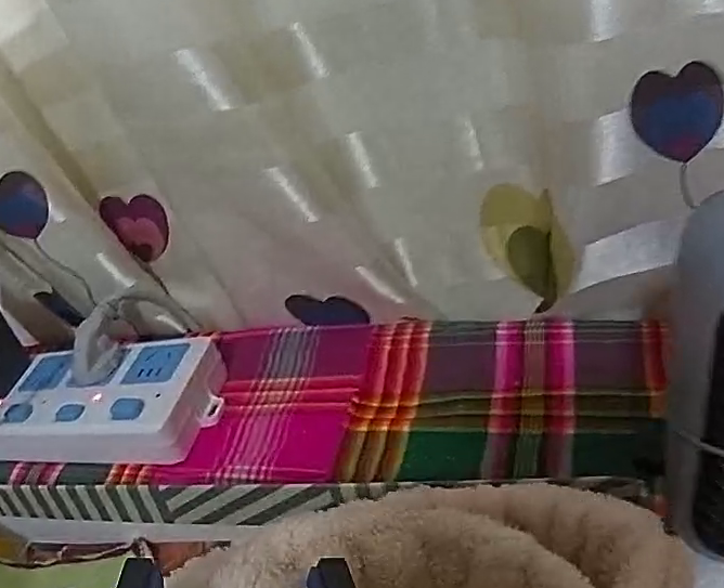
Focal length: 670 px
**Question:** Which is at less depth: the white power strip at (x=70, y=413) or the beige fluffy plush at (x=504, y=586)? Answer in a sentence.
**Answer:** In the depth comparison of the white power strip at (x=70, y=413) and the beige fluffy plush at (x=504, y=586), the closer one is the beige fluffy plush.

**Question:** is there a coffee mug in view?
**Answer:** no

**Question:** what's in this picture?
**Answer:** A white power strip with a plug in it sits on a colorful plaid cloth in front of a pale curtain with heart shapes, with something beige and fluffy in the foreground and a rounded grey object at the right edge.

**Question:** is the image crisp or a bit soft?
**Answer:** a bit soft and smeary

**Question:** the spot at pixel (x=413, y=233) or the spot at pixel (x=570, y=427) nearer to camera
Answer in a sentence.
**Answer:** In this photo, of the spot at pixel (x=413, y=233) and the spot at pixel (x=570, y=427), the one closer to the camera is the spot at pixel (x=570, y=427).

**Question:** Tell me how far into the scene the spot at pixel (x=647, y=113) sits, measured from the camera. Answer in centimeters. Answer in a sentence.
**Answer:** The spot at pixel (x=647, y=113) has a depth from the camera of 24.7 cm.

